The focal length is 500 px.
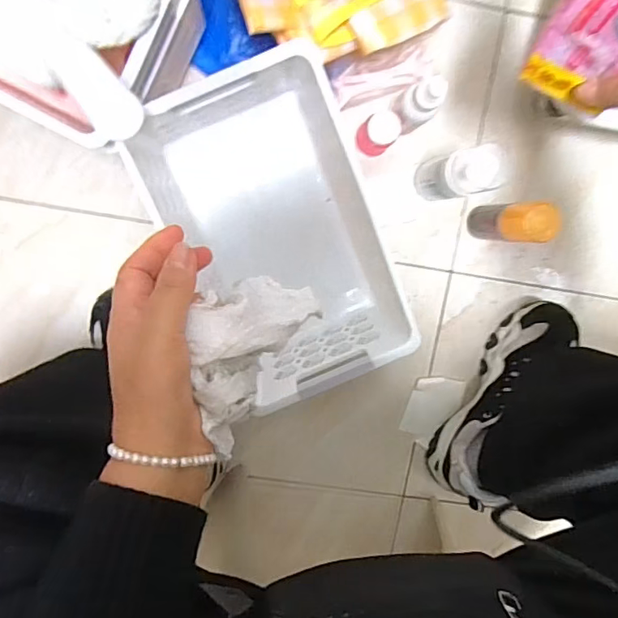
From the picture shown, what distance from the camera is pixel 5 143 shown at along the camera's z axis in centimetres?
56.9

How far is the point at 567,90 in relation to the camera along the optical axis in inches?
13.82

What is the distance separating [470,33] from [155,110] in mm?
384

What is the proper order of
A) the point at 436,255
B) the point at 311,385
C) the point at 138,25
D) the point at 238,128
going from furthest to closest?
the point at 436,255 → the point at 238,128 → the point at 311,385 → the point at 138,25

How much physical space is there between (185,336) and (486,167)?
0.315m

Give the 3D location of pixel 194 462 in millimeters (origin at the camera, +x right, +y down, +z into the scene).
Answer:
(-60, 81, 264)

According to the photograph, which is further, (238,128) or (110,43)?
(238,128)

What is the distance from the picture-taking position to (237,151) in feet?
1.873

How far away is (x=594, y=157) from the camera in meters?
0.589

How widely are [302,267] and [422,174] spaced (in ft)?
0.593

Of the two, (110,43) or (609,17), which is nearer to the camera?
(609,17)

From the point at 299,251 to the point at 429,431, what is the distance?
289mm

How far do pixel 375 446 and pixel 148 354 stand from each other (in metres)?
0.474

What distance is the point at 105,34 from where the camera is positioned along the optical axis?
0.386m

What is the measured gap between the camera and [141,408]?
0.825ft

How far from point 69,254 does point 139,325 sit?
0.395 m

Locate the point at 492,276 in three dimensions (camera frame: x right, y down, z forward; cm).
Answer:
(23.0, -4.1, 63.1)

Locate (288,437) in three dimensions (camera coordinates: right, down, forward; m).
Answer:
(-0.027, 0.170, 0.666)

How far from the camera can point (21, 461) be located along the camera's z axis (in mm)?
300

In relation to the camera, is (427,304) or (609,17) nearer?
(609,17)

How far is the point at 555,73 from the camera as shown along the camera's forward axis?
0.342m

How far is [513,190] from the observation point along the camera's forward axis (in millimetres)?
622

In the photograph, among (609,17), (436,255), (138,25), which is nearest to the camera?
(609,17)
